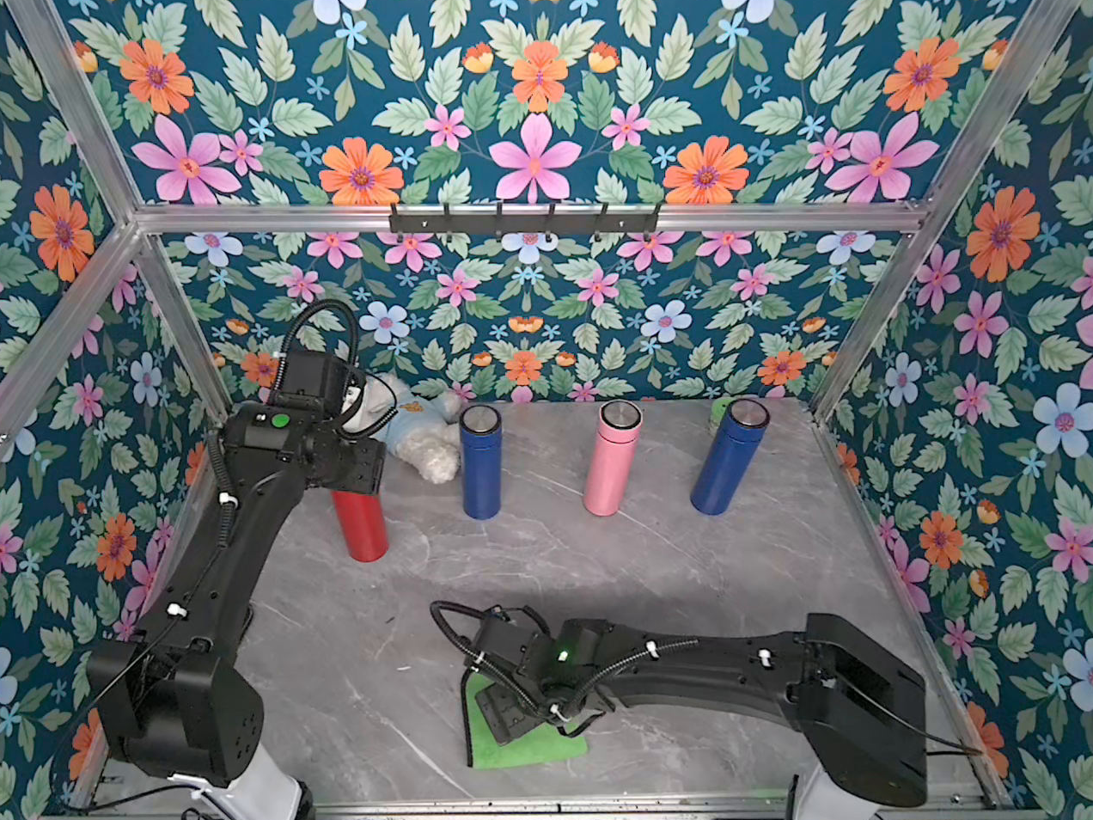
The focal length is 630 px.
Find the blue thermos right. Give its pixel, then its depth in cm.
(731, 453), 97.7 cm
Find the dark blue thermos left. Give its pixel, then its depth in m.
(481, 453), 0.948 m
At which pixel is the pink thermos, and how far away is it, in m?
(612, 453), 0.950 m
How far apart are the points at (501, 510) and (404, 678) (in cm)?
32.0
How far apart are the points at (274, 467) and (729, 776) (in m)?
0.694
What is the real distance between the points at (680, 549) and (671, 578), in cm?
6.3
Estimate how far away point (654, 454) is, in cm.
116.2
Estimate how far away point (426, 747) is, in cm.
83.5
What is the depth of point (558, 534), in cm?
105.0
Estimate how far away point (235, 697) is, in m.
0.461
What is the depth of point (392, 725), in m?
0.855
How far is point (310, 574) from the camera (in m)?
1.003
